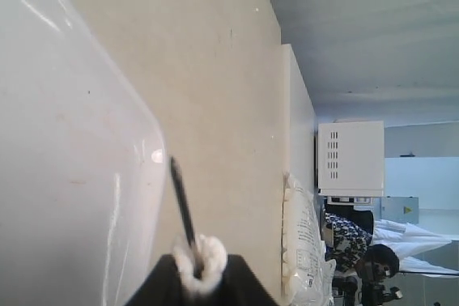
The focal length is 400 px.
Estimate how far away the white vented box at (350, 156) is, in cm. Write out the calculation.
True span ≈ 28.8 cm
Opposite edges: (350, 122), (350, 197)
Span in the image = 197 - 122 = 75 px
Distance = focal length × true span / span in the image = 400 × 28.8 / 75 = 153.6 cm
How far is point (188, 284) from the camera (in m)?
0.103
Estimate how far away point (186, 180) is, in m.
0.343
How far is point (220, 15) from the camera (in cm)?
46.5
